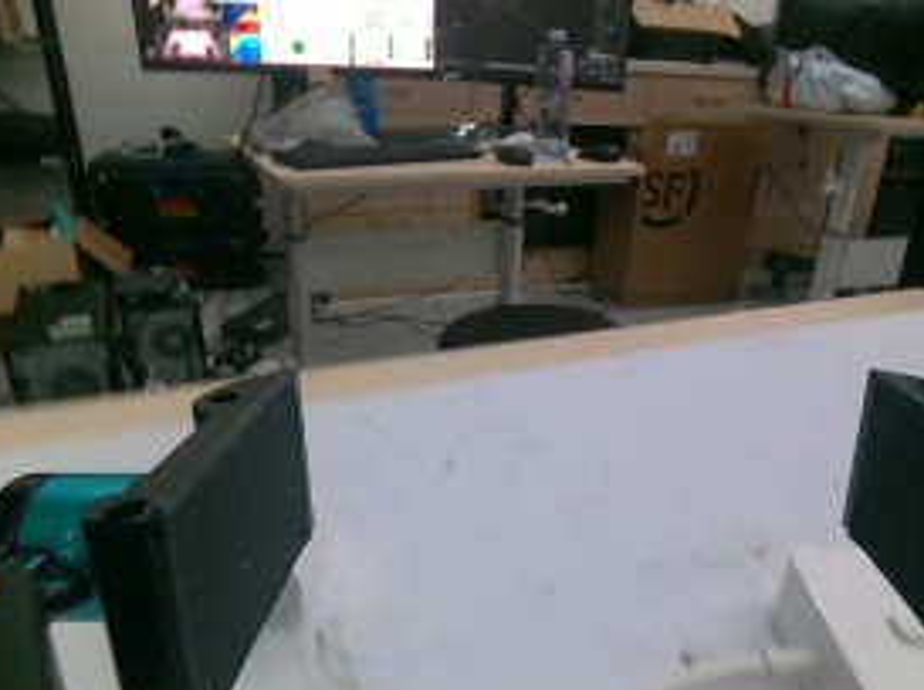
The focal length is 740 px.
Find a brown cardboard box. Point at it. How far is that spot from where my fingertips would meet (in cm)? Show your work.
Where the fingertips would meet: at (577, 454), depth ≈ 11.4 cm
Brown cardboard box: at (671, 228), depth ≈ 270.0 cm
Forward = object depth − fingertip depth = 270.0 − 11.4 = 258.6 cm
Right of the fingertips ≈ 56.6 cm
Down from the fingertips ≈ -66.1 cm
Straight-line distance = √(forward² + right² + down²) = √(258.6² + 56.6² + (-66.1)²) = 272.8 cm
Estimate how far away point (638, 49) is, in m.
2.668
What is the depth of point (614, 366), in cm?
49.1
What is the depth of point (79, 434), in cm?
37.4
